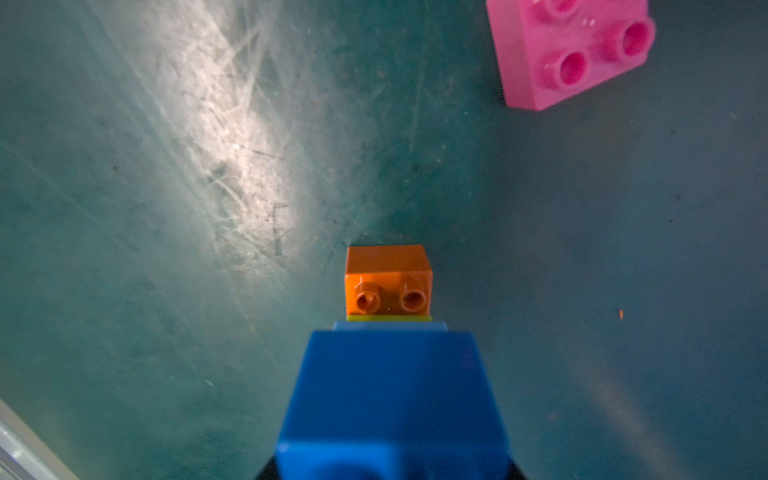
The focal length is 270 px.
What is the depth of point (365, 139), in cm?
9.5
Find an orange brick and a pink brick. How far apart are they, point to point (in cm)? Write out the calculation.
Orange brick: at (388, 279), depth ~ 9.2 cm
Pink brick: at (566, 44), depth ~ 7.3 cm
Gap across the image ~ 7.9 cm
Depth gap = 9.2 - 7.3 = 1.9 cm
Total distance = sqrt(gap across the image**2 + depth gap**2) = sqrt(7.9**2 + 1.9**2) = 8.1 cm
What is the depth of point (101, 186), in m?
0.094
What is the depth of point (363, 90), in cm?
8.9
